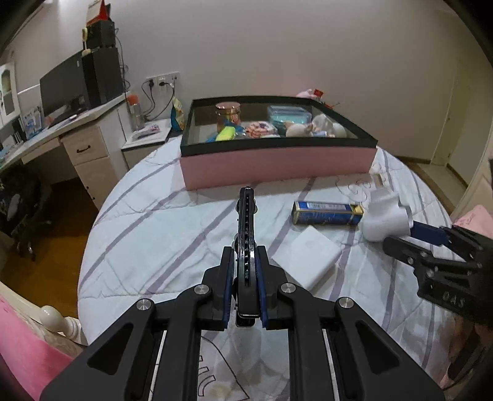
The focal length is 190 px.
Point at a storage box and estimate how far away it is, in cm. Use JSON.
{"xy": [277, 163], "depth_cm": 21.7}
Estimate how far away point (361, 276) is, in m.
0.134
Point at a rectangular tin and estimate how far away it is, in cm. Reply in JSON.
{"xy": [326, 212], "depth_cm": 17.2}
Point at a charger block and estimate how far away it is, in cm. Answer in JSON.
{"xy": [304, 259], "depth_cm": 13.1}
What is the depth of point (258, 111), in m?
0.377
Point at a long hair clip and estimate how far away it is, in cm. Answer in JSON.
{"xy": [246, 222], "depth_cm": 12.0}
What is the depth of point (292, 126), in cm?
25.2
